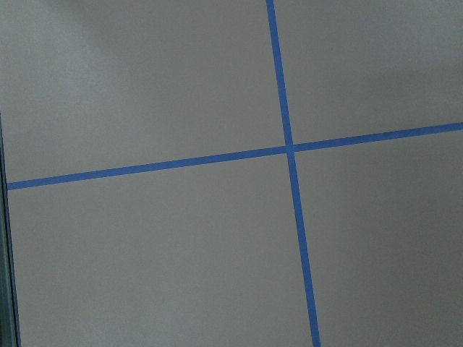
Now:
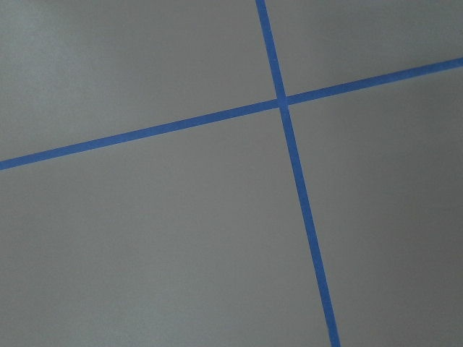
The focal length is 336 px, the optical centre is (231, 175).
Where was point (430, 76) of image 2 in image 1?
[417, 138]
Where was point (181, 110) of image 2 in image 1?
[204, 148]
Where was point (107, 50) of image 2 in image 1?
[146, 93]
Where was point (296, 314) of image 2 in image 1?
[286, 330]
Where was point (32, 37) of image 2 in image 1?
[84, 76]
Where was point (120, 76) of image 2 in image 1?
[155, 115]
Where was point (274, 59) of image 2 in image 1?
[286, 112]
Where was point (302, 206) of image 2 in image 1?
[299, 238]
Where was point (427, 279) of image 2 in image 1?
[401, 310]
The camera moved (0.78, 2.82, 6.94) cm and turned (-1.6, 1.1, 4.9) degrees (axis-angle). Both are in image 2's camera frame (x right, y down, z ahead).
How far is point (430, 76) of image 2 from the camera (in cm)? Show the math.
In image 1: (417, 138)
Lens distortion: small
With the camera's turn undone = (417, 138) rotated by (1.6, -1.1, -4.9) degrees = (405, 114)
Parallax in y = 114 - 76 = 38 px
Pixels from centre = 114 - 175 = -61 px
Depth = (focal length * move down - pixels from centre * move ahead) / parallax = (336 * 2.82 - (-61) * 6.94) / 38 = (947.52 - (-423.34)) / 38 = 1370.86 / 38 = 36.1 cm
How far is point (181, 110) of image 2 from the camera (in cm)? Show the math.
In image 1: (204, 148)
Lens distortion: small
With the camera's turn undone = (204, 148) rotated by (1.6, -1.1, -4.9) degrees = (195, 141)
Parallax in y = 141 - 110 = 31 px
Pixels from centre = 141 - 175 = -34 px
Depth = (focal length * move down - pixels from centre * move ahead) / parallax = (336 * 2.82 - (-34) * 6.94) / 31 = (947.52 - (-235.96)) / 31 = 1183.48 / 31 = 38.2 cm
